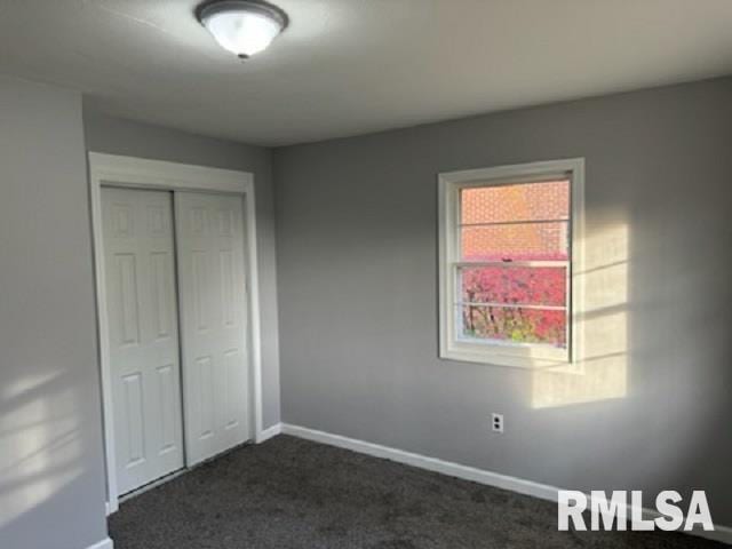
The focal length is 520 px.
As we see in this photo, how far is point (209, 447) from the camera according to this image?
3.75 m

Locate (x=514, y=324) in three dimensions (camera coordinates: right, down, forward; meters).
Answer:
(0.92, 0.31, 3.20)

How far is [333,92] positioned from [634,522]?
9.10ft

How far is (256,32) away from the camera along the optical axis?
5.57 feet

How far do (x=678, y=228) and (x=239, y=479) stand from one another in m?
2.99

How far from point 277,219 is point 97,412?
6.58ft

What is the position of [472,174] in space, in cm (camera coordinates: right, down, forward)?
(66, -62, 320)

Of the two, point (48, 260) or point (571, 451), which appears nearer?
point (48, 260)

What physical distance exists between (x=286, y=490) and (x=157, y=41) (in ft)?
8.53

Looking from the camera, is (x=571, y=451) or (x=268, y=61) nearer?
(x=268, y=61)

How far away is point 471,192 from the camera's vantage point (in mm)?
3314

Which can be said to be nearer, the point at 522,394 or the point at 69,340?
the point at 69,340

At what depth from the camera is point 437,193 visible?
131 inches

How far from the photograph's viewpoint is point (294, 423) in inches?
164

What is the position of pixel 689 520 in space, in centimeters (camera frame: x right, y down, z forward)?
(166, 127, 266)

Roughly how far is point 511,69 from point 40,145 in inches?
84.7

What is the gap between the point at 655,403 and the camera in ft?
8.93

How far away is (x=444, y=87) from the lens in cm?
257

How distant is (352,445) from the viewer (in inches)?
151

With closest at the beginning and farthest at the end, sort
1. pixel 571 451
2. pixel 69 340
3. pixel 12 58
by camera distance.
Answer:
pixel 12 58
pixel 69 340
pixel 571 451

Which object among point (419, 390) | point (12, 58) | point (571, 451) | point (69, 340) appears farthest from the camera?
point (419, 390)

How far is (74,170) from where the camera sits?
8.07 feet

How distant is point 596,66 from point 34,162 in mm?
2555
